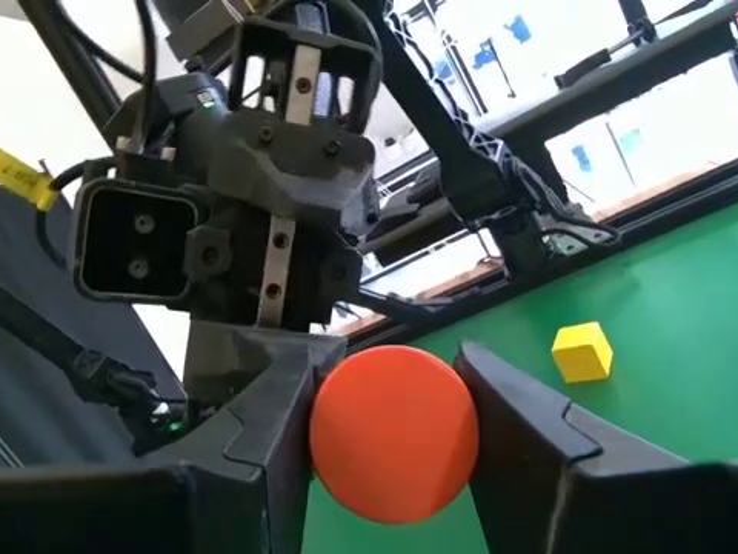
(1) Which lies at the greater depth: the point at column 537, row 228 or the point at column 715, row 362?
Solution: The point at column 537, row 228.
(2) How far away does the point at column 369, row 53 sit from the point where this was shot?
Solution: 19.2 cm.
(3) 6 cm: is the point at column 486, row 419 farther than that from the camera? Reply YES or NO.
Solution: YES.
